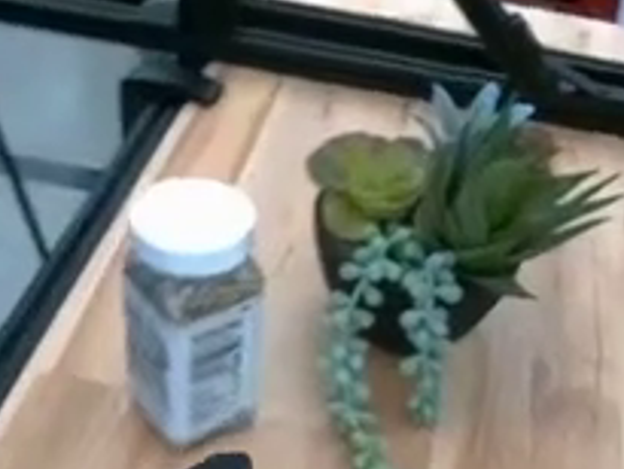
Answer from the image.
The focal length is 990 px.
pixel 284,446 camera depth: 42 cm.
pixel 607,449 camera depth: 43 cm.
pixel 525,141 camera depth: 43 cm.
pixel 518,424 camera depth: 44 cm.
pixel 540,461 camera depth: 42 cm.
pixel 503,379 camera depth: 46 cm.
pixel 576,333 camera depth: 49 cm.
Euclidean distance pixel 518,424 to pixel 607,449: 4 cm.
